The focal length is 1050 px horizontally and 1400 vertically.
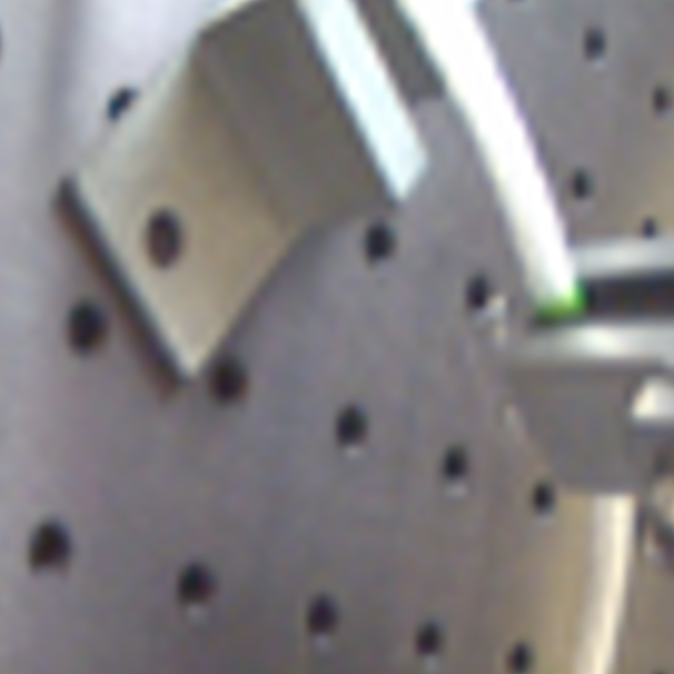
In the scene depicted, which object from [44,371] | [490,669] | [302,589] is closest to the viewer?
[44,371]

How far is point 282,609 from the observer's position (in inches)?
6.62

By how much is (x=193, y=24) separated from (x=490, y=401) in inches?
3.08

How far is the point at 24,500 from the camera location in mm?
142

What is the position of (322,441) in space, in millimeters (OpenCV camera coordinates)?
(-2, 13, 173)

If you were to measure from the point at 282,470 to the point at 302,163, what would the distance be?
0.126 feet

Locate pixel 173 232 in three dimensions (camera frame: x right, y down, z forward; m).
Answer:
(-0.024, -0.012, 0.155)

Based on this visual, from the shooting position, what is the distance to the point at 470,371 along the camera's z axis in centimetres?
19.3

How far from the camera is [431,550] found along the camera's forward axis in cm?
18.7

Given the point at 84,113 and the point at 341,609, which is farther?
the point at 341,609

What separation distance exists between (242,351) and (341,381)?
2.0cm

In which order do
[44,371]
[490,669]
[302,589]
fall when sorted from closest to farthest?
1. [44,371]
2. [302,589]
3. [490,669]

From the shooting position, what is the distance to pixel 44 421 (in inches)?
5.67

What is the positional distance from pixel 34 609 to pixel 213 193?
5.3 cm

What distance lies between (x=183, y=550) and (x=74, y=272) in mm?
36

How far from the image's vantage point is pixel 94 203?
0.14 metres

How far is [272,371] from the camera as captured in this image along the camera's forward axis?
0.548ft

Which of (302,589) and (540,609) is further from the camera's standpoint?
(540,609)

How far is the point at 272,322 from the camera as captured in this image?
0.17 m

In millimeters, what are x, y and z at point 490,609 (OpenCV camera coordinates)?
(29, 39, 196)

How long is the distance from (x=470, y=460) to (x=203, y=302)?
6.3 cm

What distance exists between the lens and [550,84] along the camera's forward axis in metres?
0.21

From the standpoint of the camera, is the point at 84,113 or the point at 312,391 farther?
the point at 312,391
